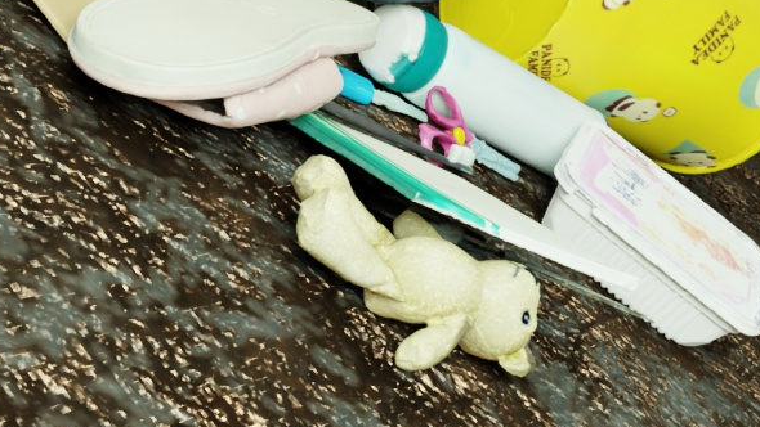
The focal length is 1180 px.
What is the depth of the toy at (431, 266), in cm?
58.6
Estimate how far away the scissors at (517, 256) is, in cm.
65.2
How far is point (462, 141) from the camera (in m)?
0.853
